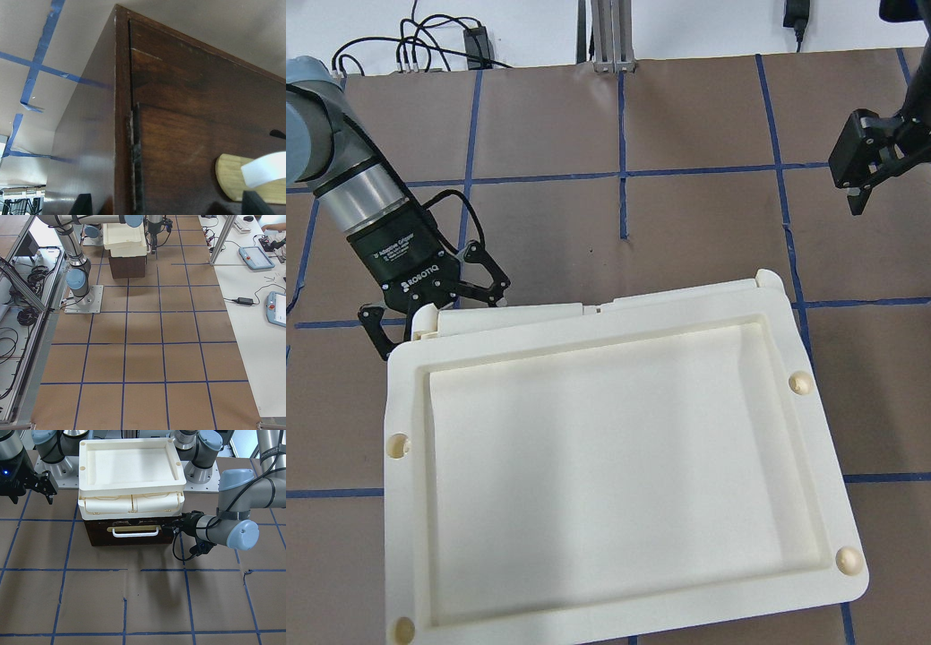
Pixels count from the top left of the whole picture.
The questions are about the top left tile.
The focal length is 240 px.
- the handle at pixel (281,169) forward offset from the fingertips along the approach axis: 0.007 m
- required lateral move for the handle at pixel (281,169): Right
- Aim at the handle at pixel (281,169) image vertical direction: Up
